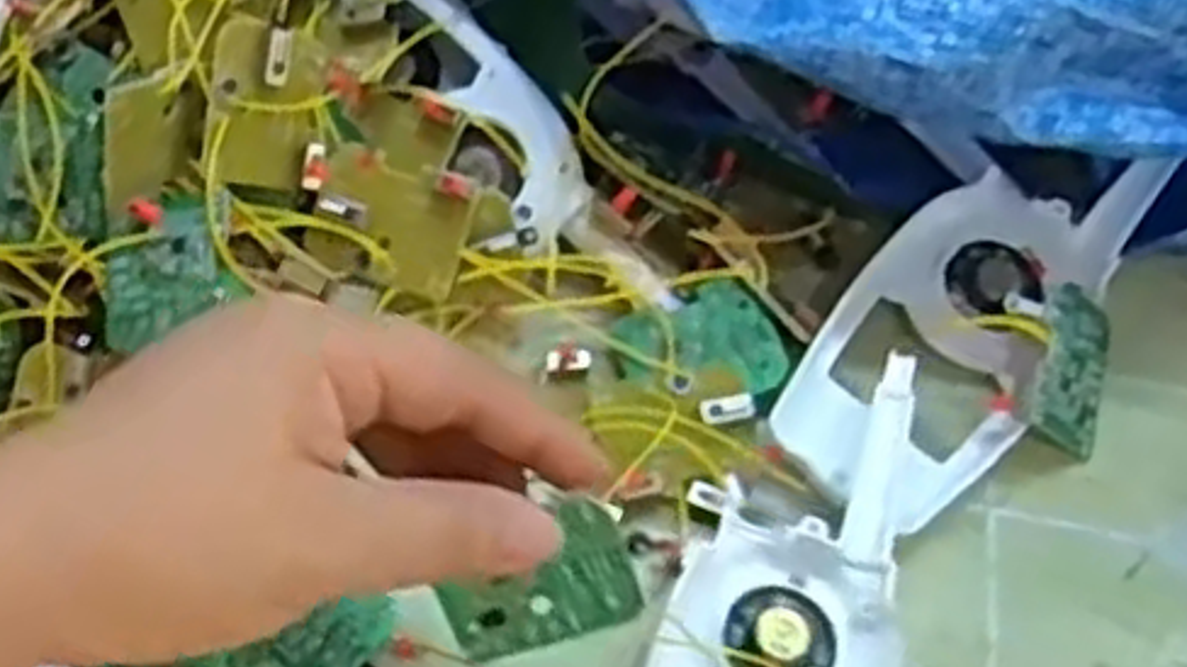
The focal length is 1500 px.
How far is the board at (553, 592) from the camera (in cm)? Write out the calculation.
Edge pixels: (441, 610), (628, 547)
True size ≈ 4.2 cm
Apparent size = √((628 - 441)² + (610 - 547)²) = 197 px
Depth = focal length · true size / apparent size = 1500 · 4.2 / 197 = 32.0 cm
